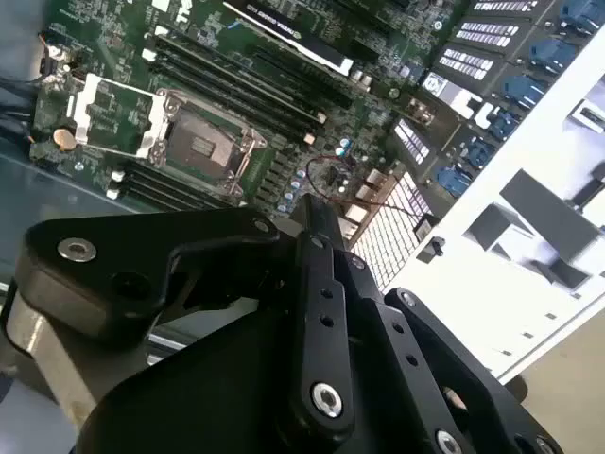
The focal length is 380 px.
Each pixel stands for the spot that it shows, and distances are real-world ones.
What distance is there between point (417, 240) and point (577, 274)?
291 mm

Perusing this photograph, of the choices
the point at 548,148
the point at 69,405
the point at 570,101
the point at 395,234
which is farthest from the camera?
the point at 548,148

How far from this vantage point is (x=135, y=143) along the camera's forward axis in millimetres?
342

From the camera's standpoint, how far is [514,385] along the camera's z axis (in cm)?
186.5

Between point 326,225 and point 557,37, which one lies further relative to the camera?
point 557,37

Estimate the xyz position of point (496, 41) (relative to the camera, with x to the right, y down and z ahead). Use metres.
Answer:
(0.118, -0.112, 0.223)

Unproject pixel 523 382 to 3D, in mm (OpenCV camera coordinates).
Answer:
(1116, 787, 1865)

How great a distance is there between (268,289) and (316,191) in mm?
254

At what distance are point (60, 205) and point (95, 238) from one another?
309 mm

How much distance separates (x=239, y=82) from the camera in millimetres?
312

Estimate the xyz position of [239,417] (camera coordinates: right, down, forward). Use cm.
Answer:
(-1.0, 3.1, 6.0)

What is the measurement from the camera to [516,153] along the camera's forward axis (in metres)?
0.189

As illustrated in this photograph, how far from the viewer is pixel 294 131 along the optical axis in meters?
0.332

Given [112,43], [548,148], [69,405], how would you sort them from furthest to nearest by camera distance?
[548,148], [112,43], [69,405]

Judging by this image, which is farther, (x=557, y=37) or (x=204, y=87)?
(x=204, y=87)

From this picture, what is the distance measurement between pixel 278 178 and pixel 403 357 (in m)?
0.290

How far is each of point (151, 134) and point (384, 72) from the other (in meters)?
0.207

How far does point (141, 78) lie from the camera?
1.028ft

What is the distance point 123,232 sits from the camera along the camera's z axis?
8.0cm

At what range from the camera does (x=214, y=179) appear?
356 mm

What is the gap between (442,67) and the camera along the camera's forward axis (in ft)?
0.931

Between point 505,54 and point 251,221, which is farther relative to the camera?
point 505,54
